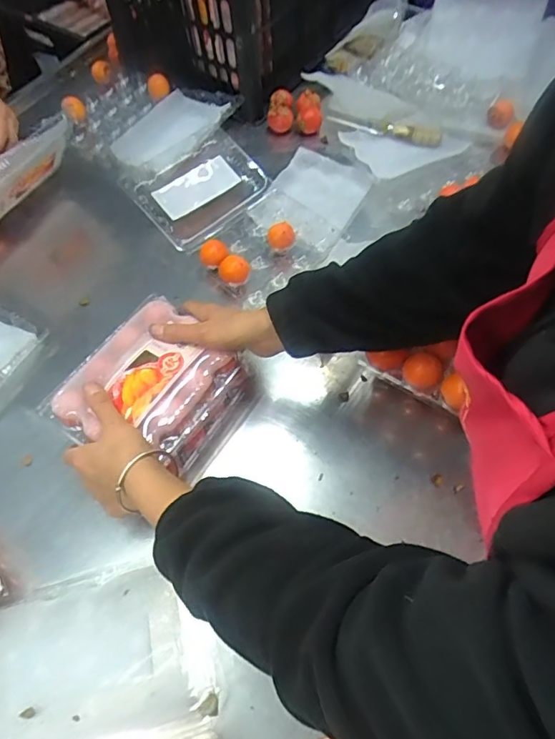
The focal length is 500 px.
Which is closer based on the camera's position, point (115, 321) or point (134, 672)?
point (134, 672)

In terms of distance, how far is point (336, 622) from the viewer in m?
0.26

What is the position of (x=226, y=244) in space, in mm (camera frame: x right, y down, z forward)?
(-79, -192, 764)

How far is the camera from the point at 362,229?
0.81 metres

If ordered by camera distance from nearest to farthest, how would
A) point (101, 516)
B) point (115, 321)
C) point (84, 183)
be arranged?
point (101, 516)
point (115, 321)
point (84, 183)

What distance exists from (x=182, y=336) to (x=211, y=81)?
0.66 meters

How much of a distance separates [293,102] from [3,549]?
34.35 inches

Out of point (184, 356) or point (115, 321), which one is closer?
point (184, 356)

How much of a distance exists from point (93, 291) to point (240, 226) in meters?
0.24

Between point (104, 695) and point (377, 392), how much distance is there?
45.4cm

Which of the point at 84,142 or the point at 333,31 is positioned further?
the point at 333,31

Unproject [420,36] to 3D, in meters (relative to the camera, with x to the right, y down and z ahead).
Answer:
(0.273, -0.634, 0.947)

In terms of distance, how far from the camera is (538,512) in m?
0.21

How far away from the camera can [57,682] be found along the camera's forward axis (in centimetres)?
47.9

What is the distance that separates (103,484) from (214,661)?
20.8 centimetres

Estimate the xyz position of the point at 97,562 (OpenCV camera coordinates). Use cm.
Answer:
(-19.3, 20.7, 53.4)

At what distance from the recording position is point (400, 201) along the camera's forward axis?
2.695 feet

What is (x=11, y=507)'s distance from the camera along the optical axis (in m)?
0.58

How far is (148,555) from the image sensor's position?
20.82 inches

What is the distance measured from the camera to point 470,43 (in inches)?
34.96

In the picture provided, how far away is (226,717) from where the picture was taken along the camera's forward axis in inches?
18.43

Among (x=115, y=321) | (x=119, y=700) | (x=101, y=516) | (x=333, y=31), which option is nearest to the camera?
(x=119, y=700)

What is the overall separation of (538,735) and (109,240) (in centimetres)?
81.2
